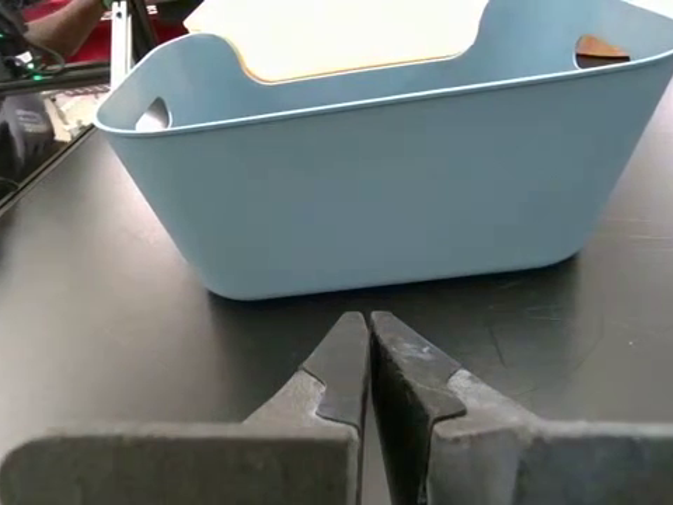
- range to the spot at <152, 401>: 231 mm
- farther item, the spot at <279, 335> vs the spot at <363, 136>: the spot at <279, 335>
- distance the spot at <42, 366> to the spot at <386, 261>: 210 mm
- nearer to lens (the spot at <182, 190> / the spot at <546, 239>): the spot at <182, 190>
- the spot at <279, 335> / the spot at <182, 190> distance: 99 mm
